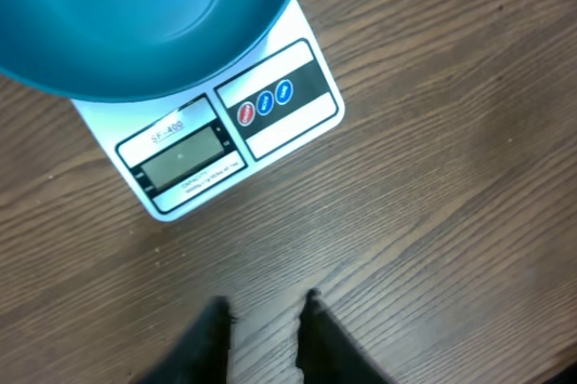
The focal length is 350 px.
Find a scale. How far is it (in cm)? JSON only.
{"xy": [188, 141], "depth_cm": 22.7}
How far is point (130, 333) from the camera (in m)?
0.265
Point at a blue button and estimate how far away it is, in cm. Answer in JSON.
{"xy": [285, 87], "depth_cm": 22.9}
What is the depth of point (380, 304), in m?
0.288
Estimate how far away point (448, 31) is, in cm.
25.7
